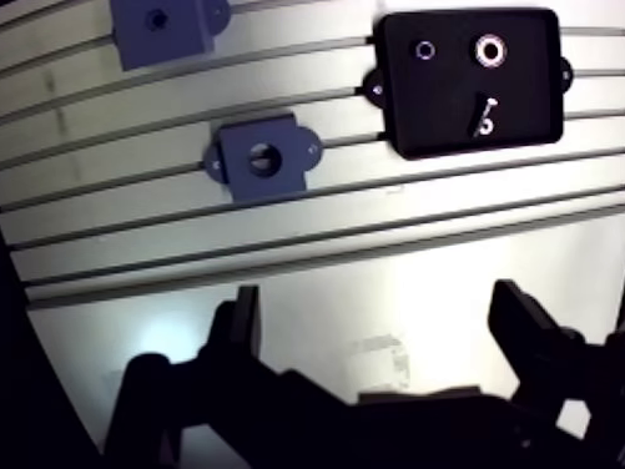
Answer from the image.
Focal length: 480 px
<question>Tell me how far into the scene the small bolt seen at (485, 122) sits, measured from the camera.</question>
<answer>47.5 cm</answer>
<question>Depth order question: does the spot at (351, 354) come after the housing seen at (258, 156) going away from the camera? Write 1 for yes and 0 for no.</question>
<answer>1</answer>
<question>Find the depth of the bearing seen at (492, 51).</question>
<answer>44.6 cm</answer>
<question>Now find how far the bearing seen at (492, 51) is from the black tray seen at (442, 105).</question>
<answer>8.0 cm</answer>
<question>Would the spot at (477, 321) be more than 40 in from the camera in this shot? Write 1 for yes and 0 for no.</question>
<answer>0</answer>
